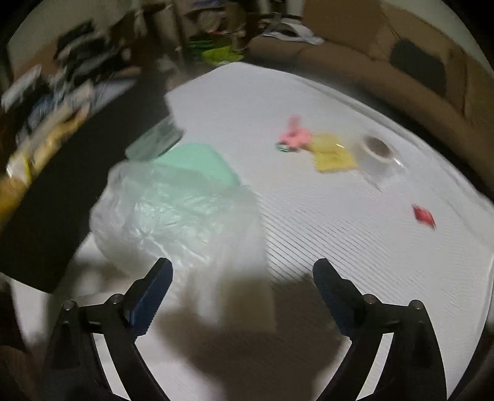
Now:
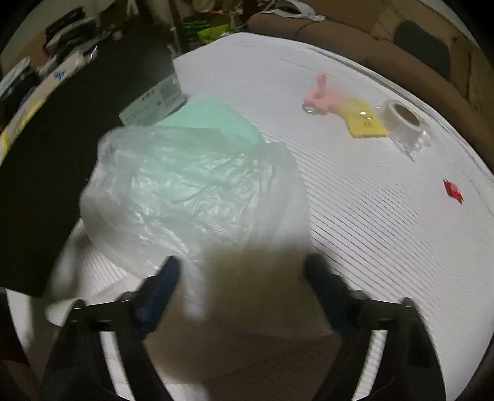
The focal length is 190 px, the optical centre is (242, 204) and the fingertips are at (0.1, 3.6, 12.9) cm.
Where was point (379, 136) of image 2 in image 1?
[345, 170]
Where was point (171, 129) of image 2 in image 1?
[166, 168]
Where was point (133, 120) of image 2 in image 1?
[136, 155]
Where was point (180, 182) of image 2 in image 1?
[170, 210]
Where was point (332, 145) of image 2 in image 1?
[297, 181]
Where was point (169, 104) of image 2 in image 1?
[165, 141]
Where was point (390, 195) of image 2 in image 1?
[349, 222]
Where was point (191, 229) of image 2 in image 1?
[175, 245]
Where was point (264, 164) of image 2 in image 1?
[230, 202]
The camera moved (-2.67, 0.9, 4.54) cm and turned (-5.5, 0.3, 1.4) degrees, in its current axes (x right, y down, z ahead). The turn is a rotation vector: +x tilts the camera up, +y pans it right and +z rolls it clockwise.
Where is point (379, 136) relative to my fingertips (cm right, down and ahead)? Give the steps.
Match in image 1: (345, 170)
Lens distortion: too large to triangulate
Estimated depth ≈ 17.1 cm
Right of the camera ≈ 16.2 cm
Down from the camera ≈ -8.0 cm
Offset = (right, down, depth) - fingertips = (16.2, -8.0, 17.1) - (0.1, 3.6, 12.9) = (16.1, -11.6, 4.2) cm
Would the fingertips close on that exact spot? no
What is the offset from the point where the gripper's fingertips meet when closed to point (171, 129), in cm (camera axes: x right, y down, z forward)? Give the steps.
Match in image 1: (166, 168)
Lens distortion: too large to triangulate
Estimated depth ≈ 16.2 cm
Right of the camera ≈ -6.7 cm
Down from the camera ≈ -7.1 cm
Offset = (right, down, depth) - fingertips = (-6.7, -7.1, 16.2) - (0.1, 3.6, 12.9) = (-6.8, -10.7, 3.3) cm
Would the fingertips close on that exact spot? no
